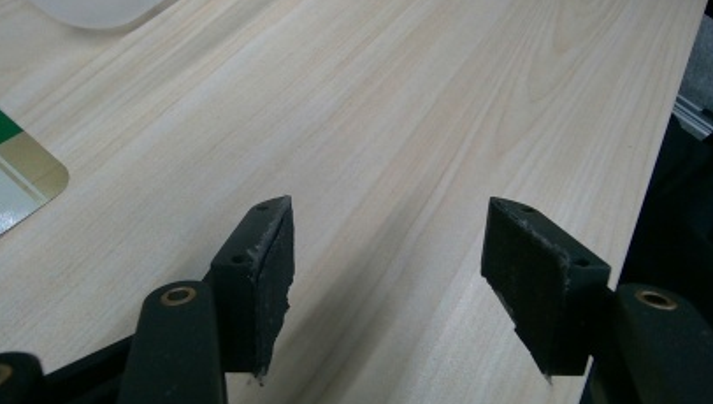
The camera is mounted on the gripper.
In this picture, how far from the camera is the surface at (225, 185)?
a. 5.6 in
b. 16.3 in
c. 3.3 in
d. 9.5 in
a
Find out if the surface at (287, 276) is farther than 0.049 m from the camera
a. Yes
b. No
a
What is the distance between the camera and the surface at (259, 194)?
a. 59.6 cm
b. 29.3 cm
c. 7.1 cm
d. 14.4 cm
d
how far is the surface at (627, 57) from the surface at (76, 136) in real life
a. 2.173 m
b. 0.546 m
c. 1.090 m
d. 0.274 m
d
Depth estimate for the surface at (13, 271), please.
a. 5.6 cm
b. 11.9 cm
b
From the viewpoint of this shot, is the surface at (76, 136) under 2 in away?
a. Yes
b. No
b
